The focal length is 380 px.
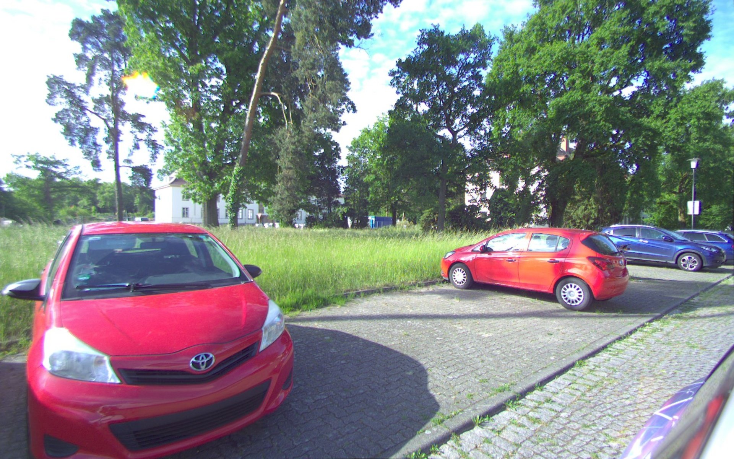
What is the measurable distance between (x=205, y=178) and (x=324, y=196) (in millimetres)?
26363

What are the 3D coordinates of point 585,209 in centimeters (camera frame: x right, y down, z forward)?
(2953, -200, 5020)

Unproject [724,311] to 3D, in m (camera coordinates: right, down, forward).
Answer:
(6.59, 1.51, 6.90)

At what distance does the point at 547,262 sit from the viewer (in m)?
7.45

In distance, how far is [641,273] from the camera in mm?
12136

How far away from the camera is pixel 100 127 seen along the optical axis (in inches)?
1516

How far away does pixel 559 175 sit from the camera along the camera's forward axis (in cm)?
3942

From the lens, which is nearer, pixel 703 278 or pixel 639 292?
pixel 639 292

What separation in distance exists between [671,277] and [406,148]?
26524 millimetres

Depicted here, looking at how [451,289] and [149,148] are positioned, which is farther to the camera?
[149,148]

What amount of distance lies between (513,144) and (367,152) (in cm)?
2408

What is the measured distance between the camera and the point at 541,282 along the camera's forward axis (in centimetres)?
755

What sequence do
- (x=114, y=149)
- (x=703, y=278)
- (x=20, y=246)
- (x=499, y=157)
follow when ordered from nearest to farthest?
(x=20, y=246), (x=703, y=278), (x=499, y=157), (x=114, y=149)

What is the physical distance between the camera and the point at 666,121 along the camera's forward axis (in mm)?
35488

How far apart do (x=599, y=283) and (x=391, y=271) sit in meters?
4.39

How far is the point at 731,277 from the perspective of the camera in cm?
1205

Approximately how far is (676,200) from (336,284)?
67182 millimetres

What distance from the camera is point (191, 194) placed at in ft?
89.0

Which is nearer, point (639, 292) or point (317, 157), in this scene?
point (639, 292)

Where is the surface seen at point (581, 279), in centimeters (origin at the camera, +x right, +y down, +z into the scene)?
(403, 96, 699)

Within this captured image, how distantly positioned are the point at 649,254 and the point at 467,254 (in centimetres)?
1031

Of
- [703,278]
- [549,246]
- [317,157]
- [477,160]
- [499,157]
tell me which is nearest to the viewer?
[549,246]

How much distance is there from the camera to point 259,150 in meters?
26.9
